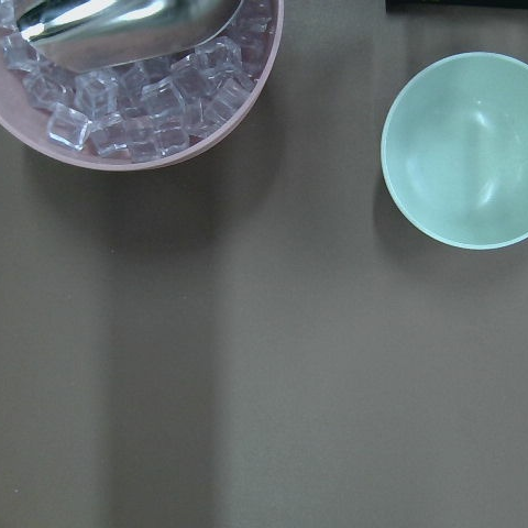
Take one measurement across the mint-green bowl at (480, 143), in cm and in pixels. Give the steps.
True size: about 13.6 cm
Edge pixels: (479, 52), (479, 249)
Apparent size = 249 - 52 = 197 px
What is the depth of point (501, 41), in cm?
40.7
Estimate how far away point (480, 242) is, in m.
0.36
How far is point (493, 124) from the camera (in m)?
0.40
